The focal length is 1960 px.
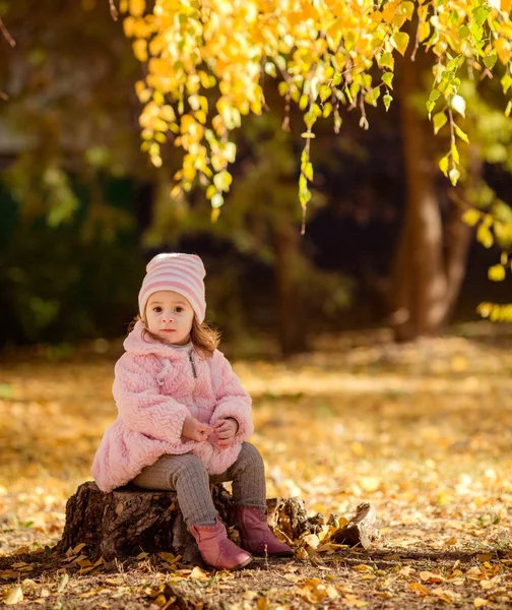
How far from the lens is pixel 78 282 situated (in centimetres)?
2734

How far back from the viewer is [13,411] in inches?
722

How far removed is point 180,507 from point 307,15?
2.23 m

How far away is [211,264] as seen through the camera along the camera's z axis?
29.9 meters

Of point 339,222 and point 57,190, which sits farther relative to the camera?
point 339,222

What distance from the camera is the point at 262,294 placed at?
3569cm

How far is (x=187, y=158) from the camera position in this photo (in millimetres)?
10195

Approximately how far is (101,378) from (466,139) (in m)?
15.5

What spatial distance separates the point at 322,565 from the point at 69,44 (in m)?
17.7

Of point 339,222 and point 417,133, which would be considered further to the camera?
point 339,222

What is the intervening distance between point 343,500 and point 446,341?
49.8 feet

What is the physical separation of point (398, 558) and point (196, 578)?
1107 mm

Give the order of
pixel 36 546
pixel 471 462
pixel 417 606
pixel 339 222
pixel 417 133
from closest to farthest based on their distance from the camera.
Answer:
1. pixel 417 606
2. pixel 36 546
3. pixel 471 462
4. pixel 417 133
5. pixel 339 222

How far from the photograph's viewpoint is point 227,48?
32.7 ft

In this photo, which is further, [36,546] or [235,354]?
[235,354]

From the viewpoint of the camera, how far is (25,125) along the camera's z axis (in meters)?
24.0

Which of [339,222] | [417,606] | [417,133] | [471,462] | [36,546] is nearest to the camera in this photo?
[417,606]

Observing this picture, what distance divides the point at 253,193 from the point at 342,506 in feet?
39.9

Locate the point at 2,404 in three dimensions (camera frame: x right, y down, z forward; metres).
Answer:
(-2.46, 0.96, 19.00)

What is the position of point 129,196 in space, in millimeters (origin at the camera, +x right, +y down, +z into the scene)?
(-2023, -1730, 31344)

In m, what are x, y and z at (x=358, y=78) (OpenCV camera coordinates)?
(0.42, -0.92, 7.98)

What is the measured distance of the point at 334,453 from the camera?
14.4m

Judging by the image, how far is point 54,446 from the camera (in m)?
15.3
